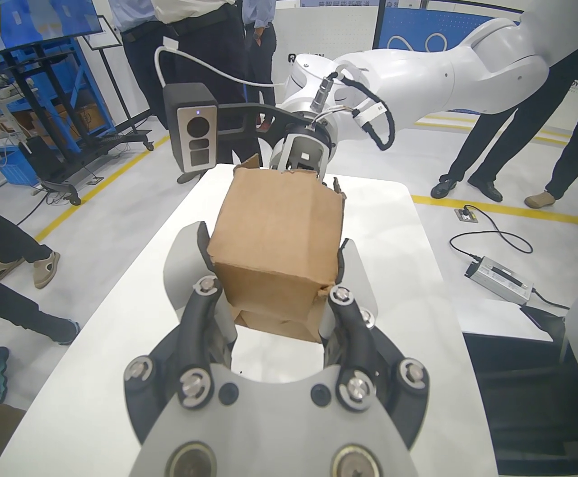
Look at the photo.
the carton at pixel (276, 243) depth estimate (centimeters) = 11.2
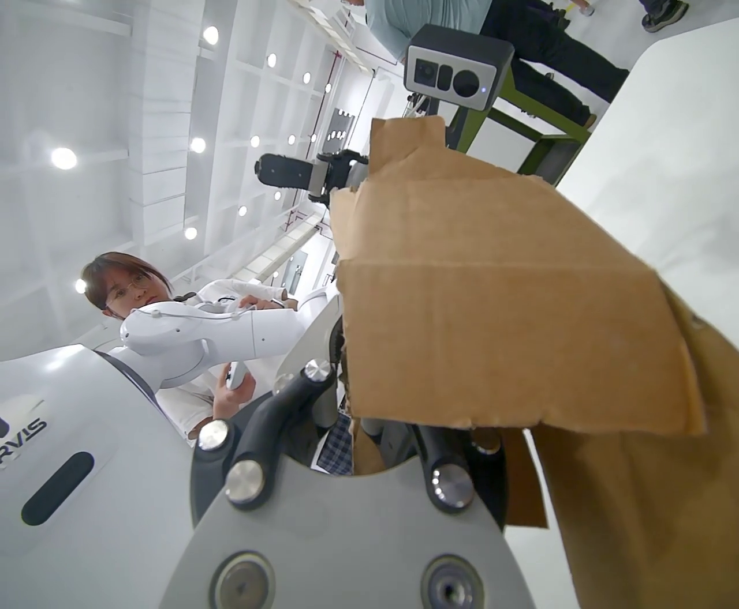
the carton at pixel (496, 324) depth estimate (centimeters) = 5.9
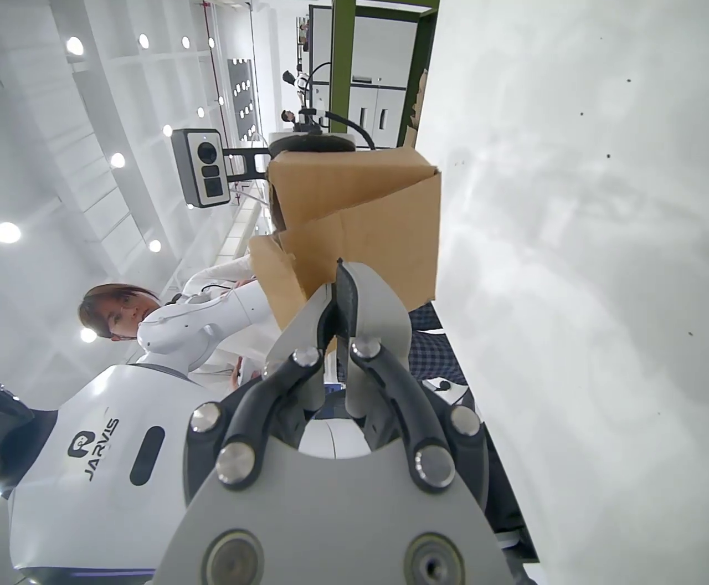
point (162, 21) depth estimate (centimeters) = 409.2
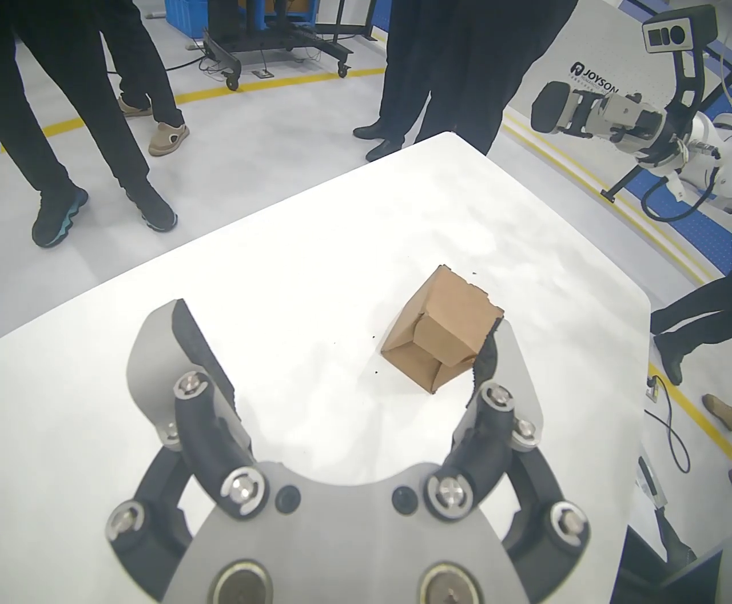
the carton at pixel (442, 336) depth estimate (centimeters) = 23.5
